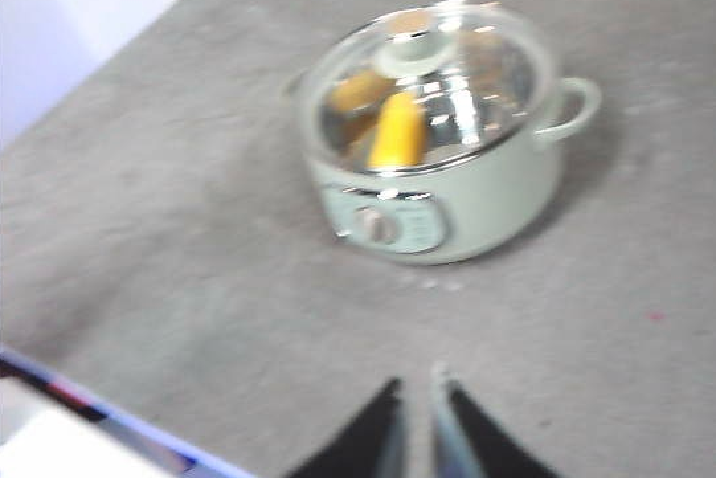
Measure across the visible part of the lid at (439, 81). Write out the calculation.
True size: about 22.9 cm
Endpoints: (302, 129), (543, 46)
Apparent size = sqrt((543 - 302)^2 + (129 - 46)^2) = 255 px
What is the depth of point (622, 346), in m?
0.490
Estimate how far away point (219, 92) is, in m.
0.840
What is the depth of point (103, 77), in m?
0.932
